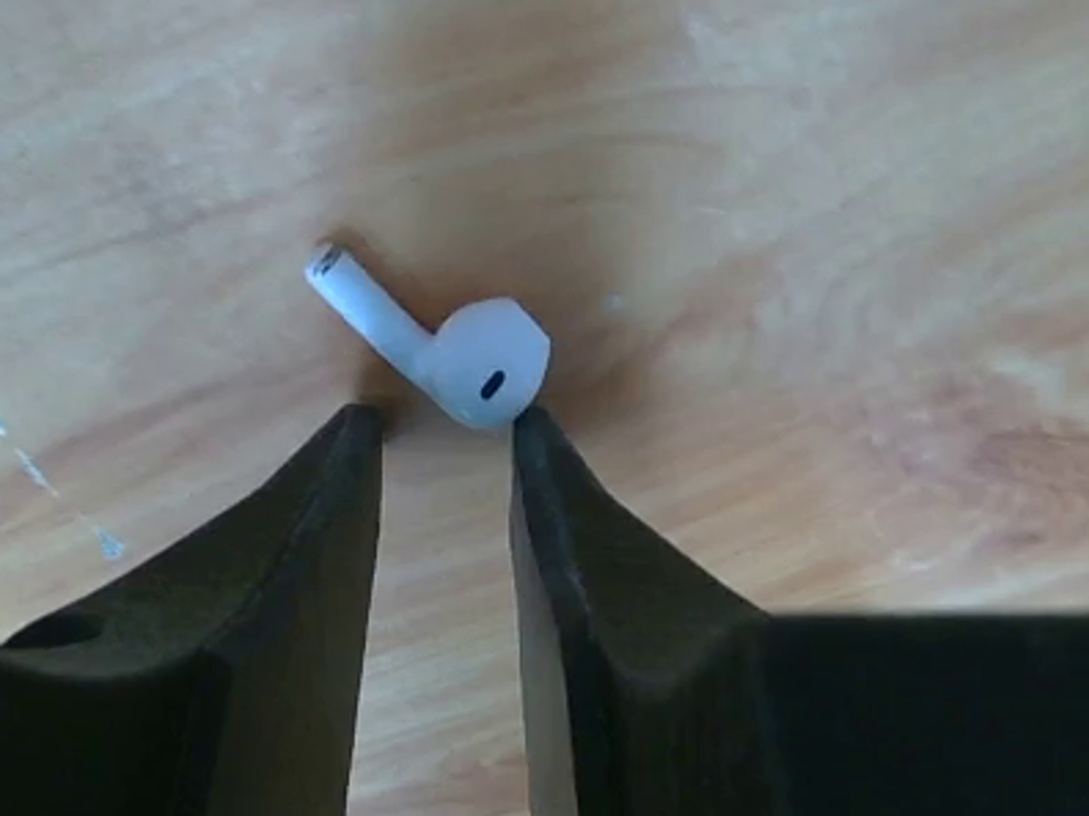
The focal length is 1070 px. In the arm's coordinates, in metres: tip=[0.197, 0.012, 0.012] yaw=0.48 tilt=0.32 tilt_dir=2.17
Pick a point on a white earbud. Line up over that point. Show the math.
White earbud: at (482, 364)
Going straight down, the gripper lands at: (445, 420)
Gap right in the image ≈ 0.006 m
Gap up in the image ≈ 0.013 m
Image right, in the arm's axes = (cos(yaw), sin(yaw)) = (cos(0.48), sin(0.48)) = (0.887, 0.462)
Image up, in the arm's axes = (-sin(yaw), cos(yaw)) = (-0.462, 0.887)
Move = gap right × image right + gap up × image up = 0.006 × (0.887, 0.462) + 0.013 × (-0.462, 0.887) = (-0.001, 0.014) m
Goal = tip + move = (0.197, 0.012) + (-0.001, 0.014) = (0.196, 0.026) m
Length of the move = √((-0.001)² + 0.014²) = 0.014 m
Lined up before the move (within 0.02 m)? 0.014 < 0.02, so yes
